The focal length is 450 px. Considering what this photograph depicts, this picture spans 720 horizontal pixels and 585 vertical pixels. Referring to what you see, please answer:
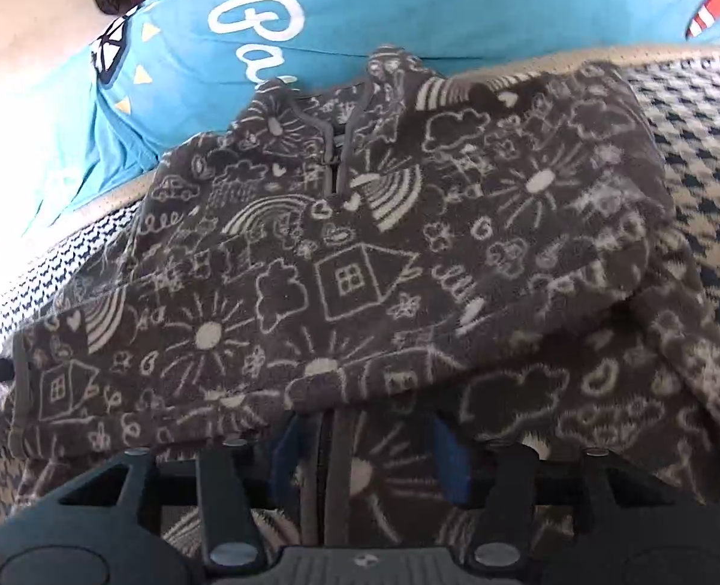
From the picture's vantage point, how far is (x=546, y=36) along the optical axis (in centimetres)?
31.6

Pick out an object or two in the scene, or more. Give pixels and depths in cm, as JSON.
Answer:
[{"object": "zip collar", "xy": [336, 141], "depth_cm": 31.2}, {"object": "big blue cushion", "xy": [481, 3], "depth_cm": 31.0}]

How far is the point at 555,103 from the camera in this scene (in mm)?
217

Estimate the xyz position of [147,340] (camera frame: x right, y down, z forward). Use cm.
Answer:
(-11.8, 2.6, 22.7)

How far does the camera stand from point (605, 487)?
0.221 ft

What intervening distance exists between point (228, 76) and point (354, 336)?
0.303 meters

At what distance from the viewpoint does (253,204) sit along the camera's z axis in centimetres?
27.1

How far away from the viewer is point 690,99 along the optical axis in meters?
0.242

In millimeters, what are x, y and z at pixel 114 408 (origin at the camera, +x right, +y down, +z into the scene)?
(-128, 59, 202)

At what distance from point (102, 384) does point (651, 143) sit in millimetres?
298

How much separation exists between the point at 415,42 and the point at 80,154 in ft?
1.186

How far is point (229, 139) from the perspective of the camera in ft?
0.956

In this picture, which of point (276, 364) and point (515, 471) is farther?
point (276, 364)

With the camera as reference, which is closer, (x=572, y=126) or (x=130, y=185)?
(x=572, y=126)

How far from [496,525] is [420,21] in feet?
1.231

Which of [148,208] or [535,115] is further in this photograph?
[148,208]

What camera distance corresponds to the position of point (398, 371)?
6.08 inches

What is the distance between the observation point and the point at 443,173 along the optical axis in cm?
23.3
